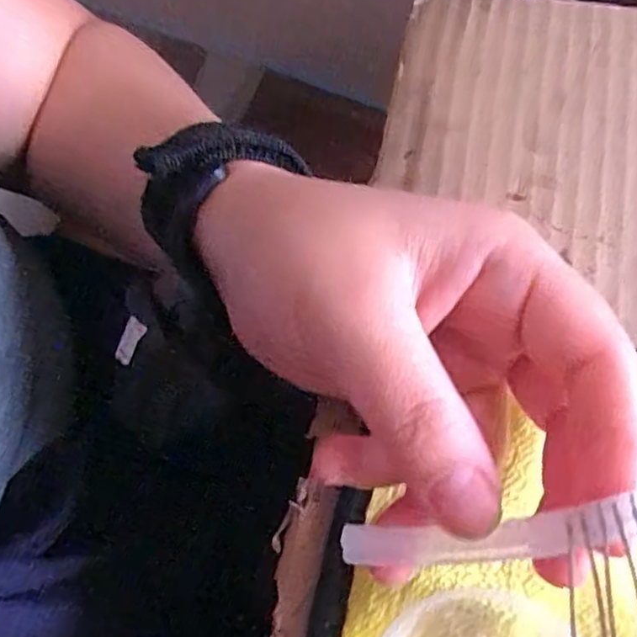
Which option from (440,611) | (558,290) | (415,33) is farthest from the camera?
(415,33)

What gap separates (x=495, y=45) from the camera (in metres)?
0.24

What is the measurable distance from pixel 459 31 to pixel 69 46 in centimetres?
15.7

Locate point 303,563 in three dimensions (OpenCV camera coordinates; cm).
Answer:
(-0.4, 7.1, 18.8)

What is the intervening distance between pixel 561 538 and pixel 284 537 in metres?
0.09

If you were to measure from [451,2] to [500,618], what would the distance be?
223 millimetres

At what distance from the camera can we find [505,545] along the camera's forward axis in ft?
0.42

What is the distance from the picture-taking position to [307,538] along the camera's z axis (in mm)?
189

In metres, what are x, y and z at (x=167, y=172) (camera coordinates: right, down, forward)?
(-0.044, -0.043, 0.190)

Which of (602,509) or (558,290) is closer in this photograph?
(602,509)

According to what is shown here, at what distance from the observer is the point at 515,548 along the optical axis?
12.8 cm

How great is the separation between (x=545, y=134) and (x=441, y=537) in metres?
0.16

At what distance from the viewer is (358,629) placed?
17.2 cm

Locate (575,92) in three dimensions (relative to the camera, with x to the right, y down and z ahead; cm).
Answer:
(9.6, -8.4, 24.6)

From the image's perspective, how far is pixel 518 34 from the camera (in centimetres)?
24.8

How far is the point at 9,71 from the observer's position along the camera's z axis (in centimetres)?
25.4

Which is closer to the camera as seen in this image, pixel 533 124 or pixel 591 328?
pixel 591 328

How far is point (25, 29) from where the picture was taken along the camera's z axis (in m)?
0.26

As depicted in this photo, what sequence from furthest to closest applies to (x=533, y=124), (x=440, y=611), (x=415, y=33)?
(x=415, y=33)
(x=533, y=124)
(x=440, y=611)

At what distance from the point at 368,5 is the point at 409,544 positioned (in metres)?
0.35

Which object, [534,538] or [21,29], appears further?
[21,29]

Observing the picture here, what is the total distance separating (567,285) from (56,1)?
25.3 cm

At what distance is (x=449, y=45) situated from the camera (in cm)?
25.0
